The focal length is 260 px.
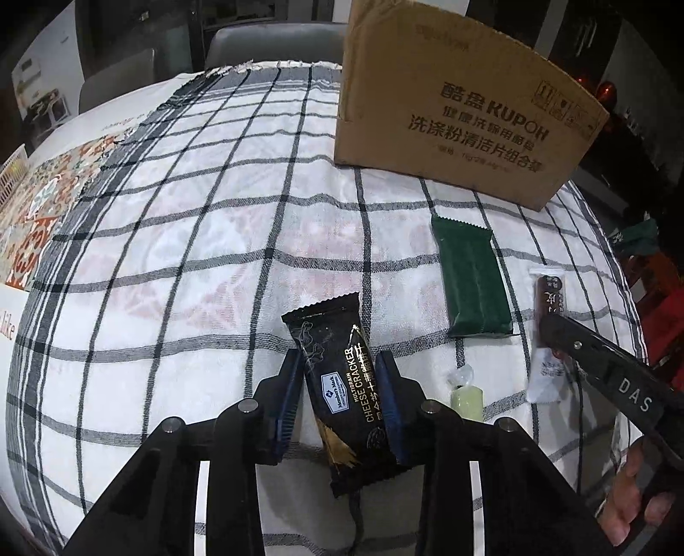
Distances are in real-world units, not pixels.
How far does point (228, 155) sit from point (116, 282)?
14.9 centimetres

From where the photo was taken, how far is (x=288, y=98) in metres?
0.282

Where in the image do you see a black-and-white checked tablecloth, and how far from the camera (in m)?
(179, 239), 0.155 m

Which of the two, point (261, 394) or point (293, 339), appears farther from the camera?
point (293, 339)

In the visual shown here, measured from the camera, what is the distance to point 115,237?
5.95 inches

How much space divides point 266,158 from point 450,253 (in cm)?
17.1

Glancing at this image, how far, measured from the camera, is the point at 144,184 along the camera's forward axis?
0.182 meters

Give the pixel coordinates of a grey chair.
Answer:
[274,47]

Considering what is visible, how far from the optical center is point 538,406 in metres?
0.124

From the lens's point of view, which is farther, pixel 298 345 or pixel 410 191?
pixel 410 191

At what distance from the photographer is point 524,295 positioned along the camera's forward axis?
16.4 cm

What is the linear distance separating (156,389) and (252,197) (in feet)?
0.475

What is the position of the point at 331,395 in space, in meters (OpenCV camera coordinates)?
(-0.003, 0.047, 0.112)

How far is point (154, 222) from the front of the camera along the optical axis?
0.161m

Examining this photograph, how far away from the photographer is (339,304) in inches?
5.05

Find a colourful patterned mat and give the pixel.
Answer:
(52, 201)

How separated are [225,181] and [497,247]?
0.227 metres

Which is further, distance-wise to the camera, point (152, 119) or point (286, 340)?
point (152, 119)

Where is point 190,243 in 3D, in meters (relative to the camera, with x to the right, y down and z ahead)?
(-0.099, -0.032, 0.154)

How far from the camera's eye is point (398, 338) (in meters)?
0.139
